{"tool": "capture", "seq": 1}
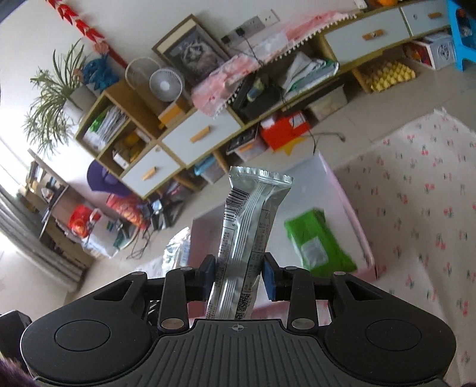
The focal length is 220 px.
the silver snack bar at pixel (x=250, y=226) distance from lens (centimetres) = 12.0
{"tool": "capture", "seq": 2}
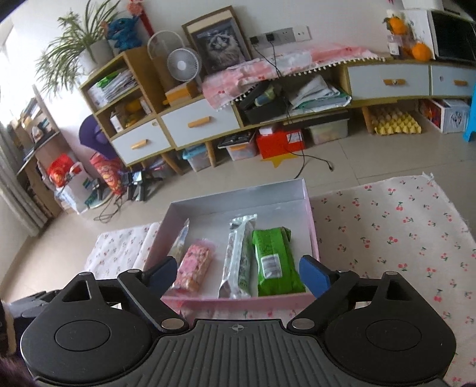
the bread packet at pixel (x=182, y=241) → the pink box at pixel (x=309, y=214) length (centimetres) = 21.1
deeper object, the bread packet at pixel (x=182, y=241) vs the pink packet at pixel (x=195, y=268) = bread packet
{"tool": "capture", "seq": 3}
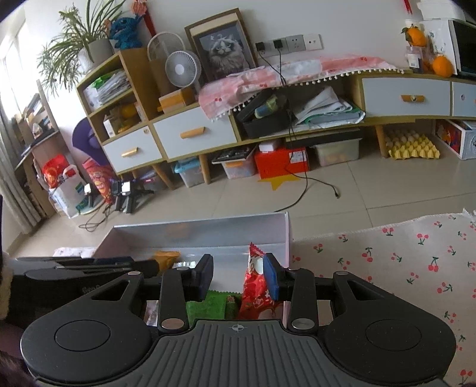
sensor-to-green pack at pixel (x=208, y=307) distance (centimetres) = 15.6
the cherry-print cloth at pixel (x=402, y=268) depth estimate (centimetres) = 16.8
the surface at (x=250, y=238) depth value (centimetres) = 24.8
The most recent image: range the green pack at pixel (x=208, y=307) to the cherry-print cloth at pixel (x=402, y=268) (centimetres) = 18.4
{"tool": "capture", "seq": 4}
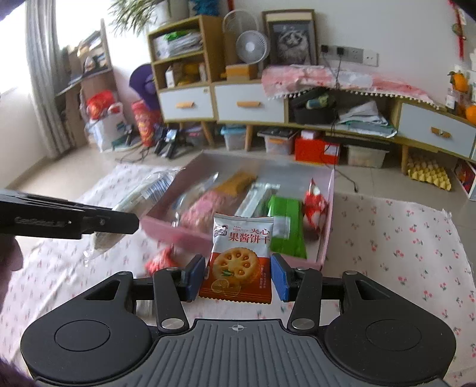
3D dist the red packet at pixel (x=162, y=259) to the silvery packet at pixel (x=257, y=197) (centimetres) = 16.0
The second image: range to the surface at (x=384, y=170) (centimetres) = 78.5
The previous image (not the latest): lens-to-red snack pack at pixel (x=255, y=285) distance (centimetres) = 17.3
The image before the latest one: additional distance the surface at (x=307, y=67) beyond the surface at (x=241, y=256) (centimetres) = 46.5
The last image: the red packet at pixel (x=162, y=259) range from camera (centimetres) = 25.5
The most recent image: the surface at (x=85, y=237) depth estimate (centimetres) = 33.5
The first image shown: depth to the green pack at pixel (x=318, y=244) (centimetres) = 22.1
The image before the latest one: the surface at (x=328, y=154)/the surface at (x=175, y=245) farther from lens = surface at (x=328, y=154)
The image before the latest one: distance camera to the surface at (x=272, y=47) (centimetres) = 84.2
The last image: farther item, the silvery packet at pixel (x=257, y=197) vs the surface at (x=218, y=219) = silvery packet at pixel (x=257, y=197)
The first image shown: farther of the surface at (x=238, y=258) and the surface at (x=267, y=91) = surface at (x=267, y=91)
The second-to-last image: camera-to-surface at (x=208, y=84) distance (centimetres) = 88.8
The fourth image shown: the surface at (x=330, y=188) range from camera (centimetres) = 33.1
